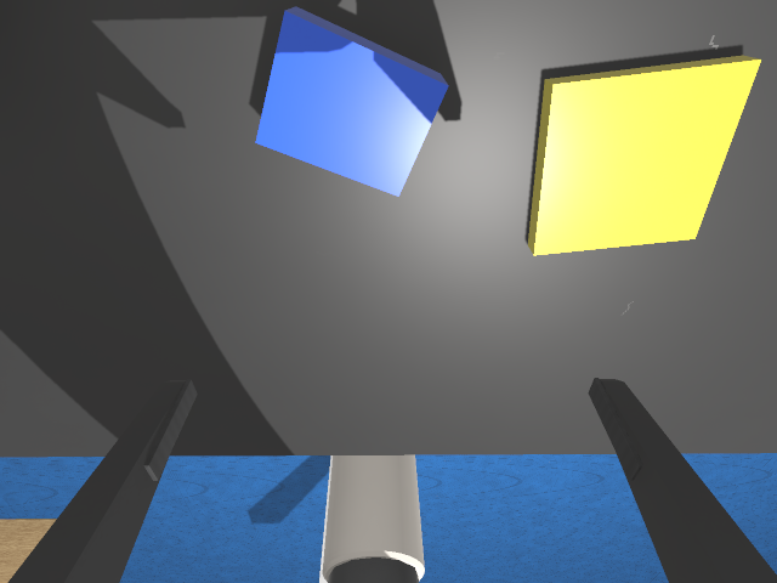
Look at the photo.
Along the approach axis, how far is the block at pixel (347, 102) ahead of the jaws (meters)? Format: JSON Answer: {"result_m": 0.080}
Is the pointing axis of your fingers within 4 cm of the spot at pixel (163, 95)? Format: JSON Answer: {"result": false}
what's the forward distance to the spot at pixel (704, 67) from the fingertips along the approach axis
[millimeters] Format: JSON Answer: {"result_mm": 96}
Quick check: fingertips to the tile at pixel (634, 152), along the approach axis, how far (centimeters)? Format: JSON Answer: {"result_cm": 9.6}
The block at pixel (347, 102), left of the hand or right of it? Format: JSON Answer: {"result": "left"}
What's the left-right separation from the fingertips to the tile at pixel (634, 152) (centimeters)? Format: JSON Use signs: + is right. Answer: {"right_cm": 9.4}
